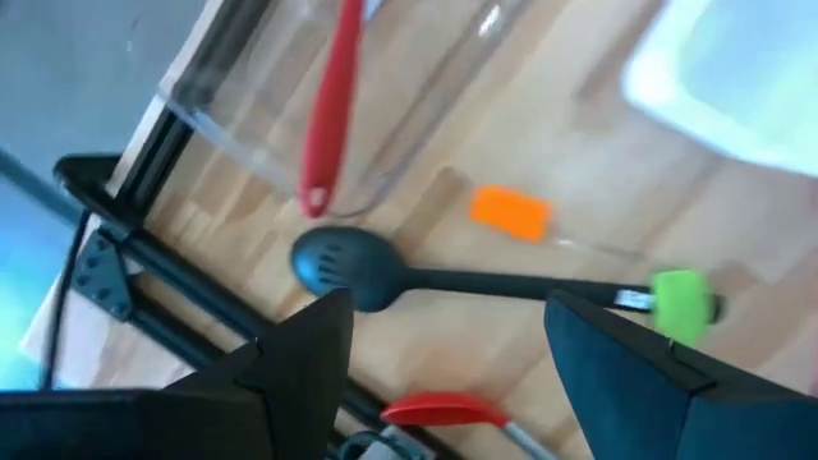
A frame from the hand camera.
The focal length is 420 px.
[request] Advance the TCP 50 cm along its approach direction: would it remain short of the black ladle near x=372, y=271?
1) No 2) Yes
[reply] 1) No
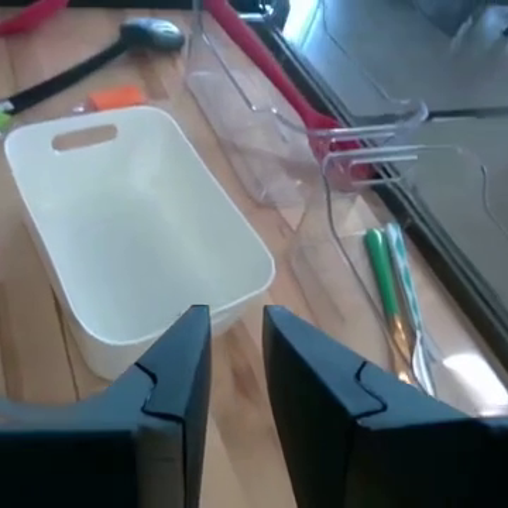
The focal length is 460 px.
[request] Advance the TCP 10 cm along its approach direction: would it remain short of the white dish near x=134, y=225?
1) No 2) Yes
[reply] 2) Yes
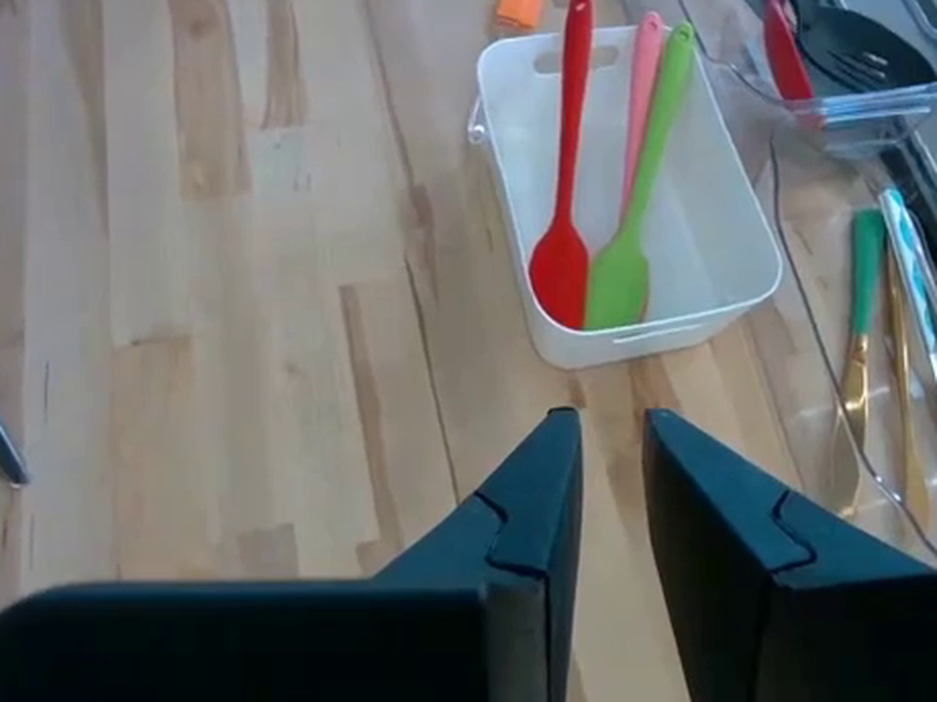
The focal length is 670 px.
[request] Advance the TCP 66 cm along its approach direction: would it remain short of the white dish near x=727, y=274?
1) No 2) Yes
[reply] 1) No
